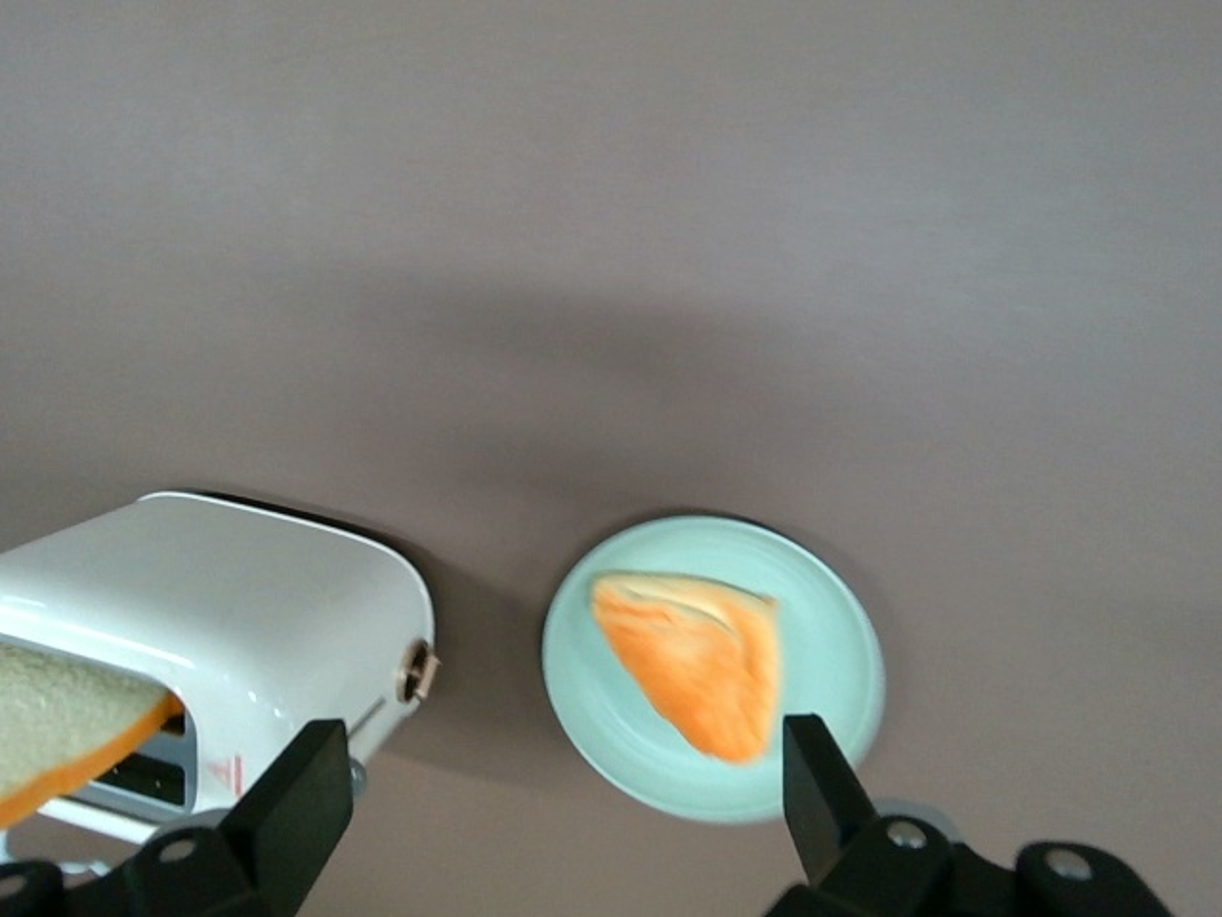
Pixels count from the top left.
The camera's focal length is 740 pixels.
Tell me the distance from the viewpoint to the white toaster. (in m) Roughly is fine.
about 0.36 m
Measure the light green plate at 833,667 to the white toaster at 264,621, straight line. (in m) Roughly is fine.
about 0.32 m
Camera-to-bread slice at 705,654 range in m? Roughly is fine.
about 0.41 m
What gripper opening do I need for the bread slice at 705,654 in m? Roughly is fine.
about 0.09 m
